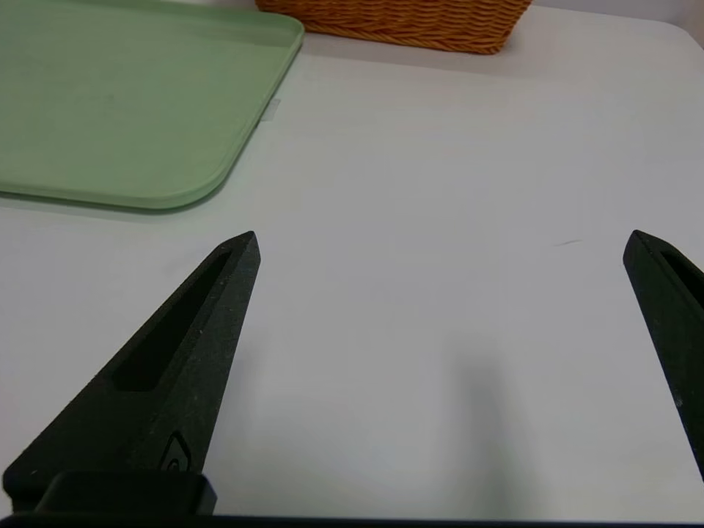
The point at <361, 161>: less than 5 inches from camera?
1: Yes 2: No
2

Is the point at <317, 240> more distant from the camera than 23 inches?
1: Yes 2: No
2

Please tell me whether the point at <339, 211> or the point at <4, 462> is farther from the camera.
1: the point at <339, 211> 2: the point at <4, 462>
1

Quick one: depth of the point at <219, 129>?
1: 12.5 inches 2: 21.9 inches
1

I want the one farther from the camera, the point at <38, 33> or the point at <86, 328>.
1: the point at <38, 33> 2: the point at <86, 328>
1

